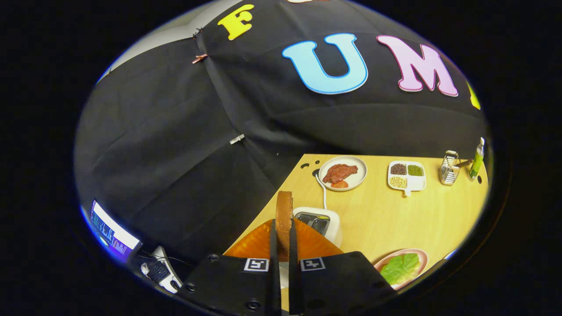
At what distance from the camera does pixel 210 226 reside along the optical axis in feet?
2.268

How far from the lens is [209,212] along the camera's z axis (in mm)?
706

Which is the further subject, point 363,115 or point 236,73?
point 236,73

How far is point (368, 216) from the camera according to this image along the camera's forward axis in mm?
358

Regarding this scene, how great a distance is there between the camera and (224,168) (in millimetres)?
800

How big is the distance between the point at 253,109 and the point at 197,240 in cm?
95.4

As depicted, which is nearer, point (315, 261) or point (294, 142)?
point (315, 261)

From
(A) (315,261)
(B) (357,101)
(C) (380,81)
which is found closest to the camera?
(A) (315,261)

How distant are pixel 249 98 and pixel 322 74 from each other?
444mm

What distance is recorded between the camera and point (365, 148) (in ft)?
1.971

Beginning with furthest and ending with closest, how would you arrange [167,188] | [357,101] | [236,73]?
[236,73]
[167,188]
[357,101]

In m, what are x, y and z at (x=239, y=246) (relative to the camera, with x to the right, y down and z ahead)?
(-0.033, 0.071, 0.087)

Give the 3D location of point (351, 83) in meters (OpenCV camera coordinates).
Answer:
(0.254, -0.352, 0.422)

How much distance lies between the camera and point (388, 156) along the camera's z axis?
55.0 cm

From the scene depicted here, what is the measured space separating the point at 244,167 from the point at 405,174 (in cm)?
87.8

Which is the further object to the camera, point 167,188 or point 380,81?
point 167,188

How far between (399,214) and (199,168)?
0.907 meters

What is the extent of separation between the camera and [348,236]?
1.082 feet

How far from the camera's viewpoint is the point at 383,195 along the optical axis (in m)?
0.394

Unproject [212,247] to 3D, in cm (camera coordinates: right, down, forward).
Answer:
(-45.1, 59.7, 66.6)

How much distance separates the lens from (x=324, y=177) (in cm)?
56.5

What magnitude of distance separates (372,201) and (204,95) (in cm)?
103.7

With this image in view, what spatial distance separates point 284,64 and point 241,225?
1.076 m
